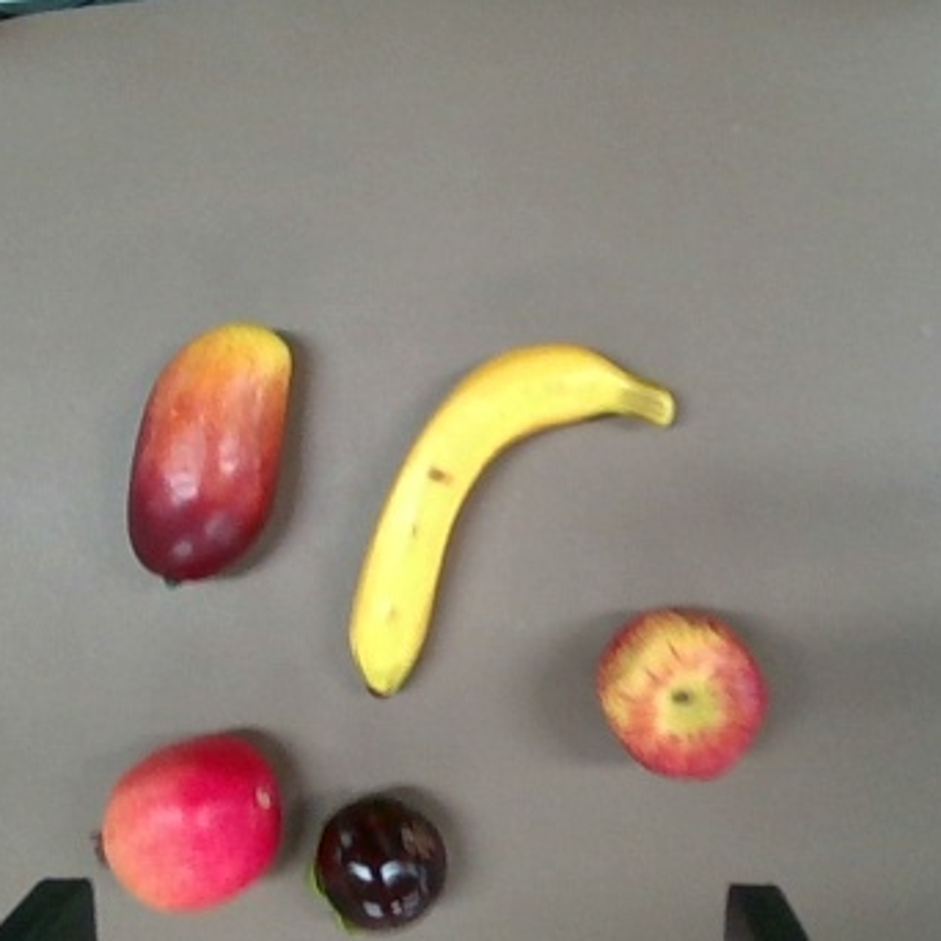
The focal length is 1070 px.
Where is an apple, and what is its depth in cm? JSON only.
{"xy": [678, 680], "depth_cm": 44.5}
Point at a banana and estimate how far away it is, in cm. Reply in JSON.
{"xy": [526, 392], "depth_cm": 47.6}
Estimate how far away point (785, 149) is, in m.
0.50
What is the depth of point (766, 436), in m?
0.50
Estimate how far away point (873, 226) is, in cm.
49.6
